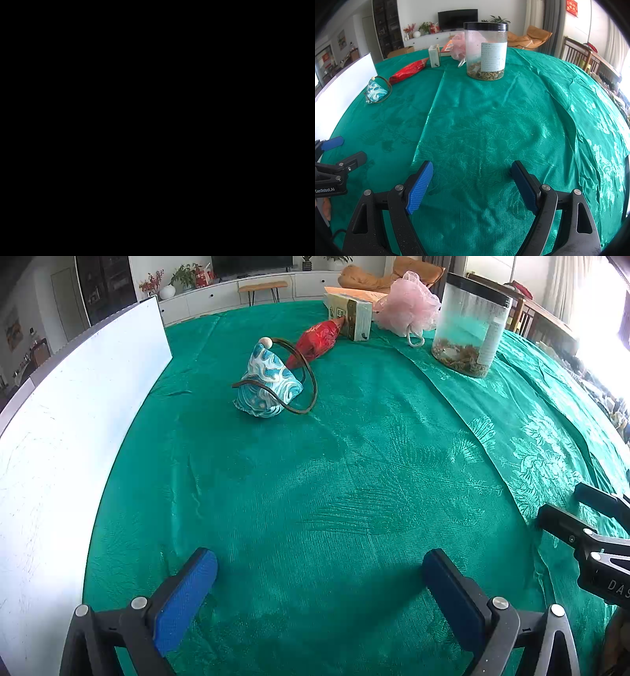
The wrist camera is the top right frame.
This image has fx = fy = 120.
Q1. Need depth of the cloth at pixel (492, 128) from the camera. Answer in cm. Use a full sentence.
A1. Seen from the camera, the cloth at pixel (492, 128) lies at a depth of 14.9 centimetres.

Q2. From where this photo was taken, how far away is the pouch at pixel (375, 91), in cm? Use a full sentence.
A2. The pouch at pixel (375, 91) is at a depth of 18.7 centimetres.

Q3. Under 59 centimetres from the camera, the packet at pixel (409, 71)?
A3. yes

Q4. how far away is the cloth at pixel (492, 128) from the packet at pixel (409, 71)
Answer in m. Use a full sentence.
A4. The estimated distance from the cloth at pixel (492, 128) to the packet at pixel (409, 71) is 0.245 metres.

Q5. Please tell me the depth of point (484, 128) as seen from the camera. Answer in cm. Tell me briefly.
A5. In camera coordinates, point (484, 128) has a depth of 14.9 centimetres.

